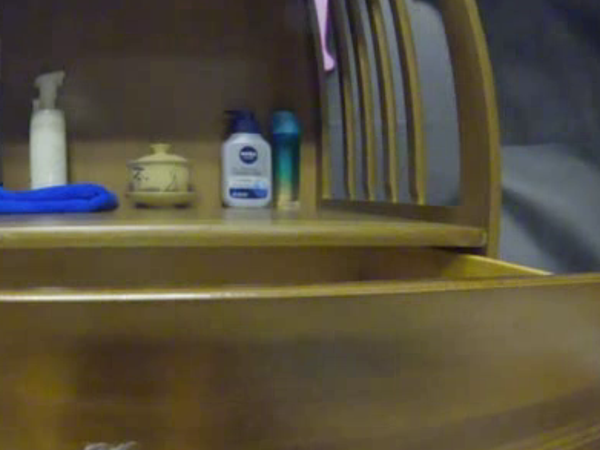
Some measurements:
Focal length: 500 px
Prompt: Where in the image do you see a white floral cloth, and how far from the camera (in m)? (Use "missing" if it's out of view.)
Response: missing

Prompt: For this photo, is the small lidded ceramic jar or pixel (86, 237) closer to the camera? (Use "missing" if it's out of view.)
Response: Pixel (86, 237), it seems.

Prompt: Can you tell how far pixel (462, 154) is from the camera? No need to be exact.
Response: Maybe 0.37 metres.

Prompt: What's the length of the vector from the white spray bottle at pixel (48, 132) to pixel (338, 180)? No need to be exact. (Use "missing" if it's out of view.)
Response: roughly 0.36 metres

Prompt: At which pixel can you see a folded blue cloth, and how far away, in m? (Use "missing" if it's out of view.)
Response: (45, 198), 0.43 metres

